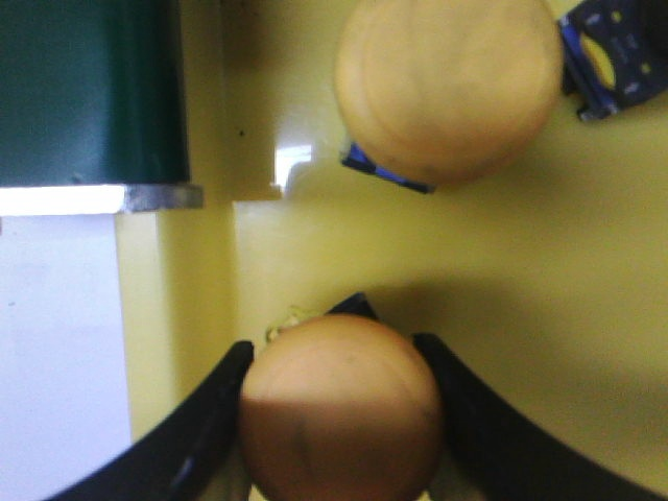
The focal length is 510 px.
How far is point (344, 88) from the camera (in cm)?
8.9
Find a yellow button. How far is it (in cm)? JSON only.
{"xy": [598, 62], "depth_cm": 12.5}
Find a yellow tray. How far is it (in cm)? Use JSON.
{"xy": [543, 314], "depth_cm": 16.5}
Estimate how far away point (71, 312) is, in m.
0.175
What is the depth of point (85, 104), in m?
0.097
